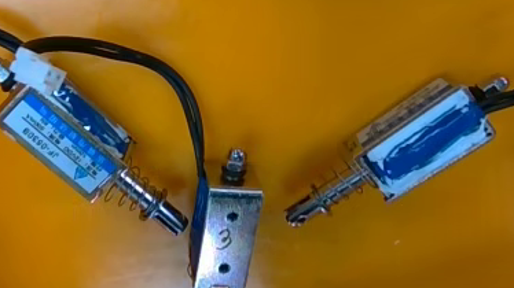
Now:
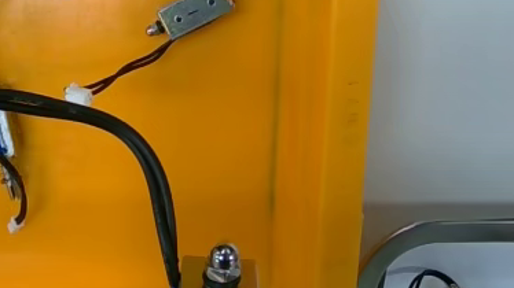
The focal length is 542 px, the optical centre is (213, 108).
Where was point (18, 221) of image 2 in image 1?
out of view
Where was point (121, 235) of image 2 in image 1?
out of view
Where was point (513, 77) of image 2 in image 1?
out of view
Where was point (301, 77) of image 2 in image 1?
out of view
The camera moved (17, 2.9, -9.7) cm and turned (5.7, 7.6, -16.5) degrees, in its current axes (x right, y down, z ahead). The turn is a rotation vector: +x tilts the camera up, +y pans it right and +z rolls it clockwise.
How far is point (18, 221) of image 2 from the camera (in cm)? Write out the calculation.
Same point in image 1: out of view, so can't triangulate
Depth by eye ≈ 25.1 cm
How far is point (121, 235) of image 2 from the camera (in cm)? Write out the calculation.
Same point in image 1: out of view, so can't triangulate
Depth by eye ≈ 26.1 cm
